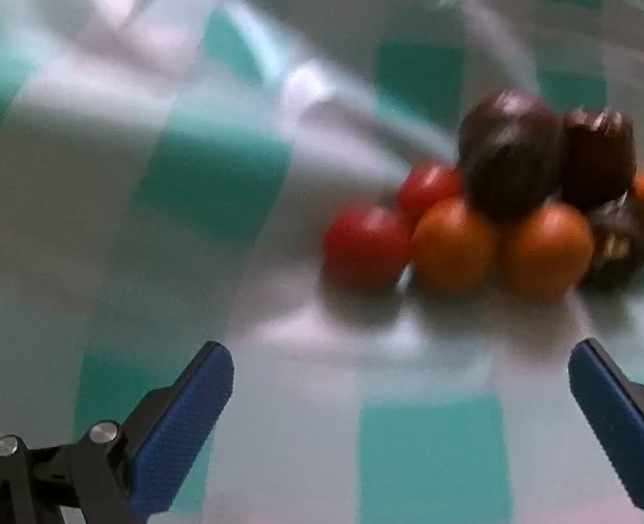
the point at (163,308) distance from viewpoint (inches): 5.9
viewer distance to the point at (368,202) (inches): 7.9
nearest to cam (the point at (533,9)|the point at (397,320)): point at (397,320)
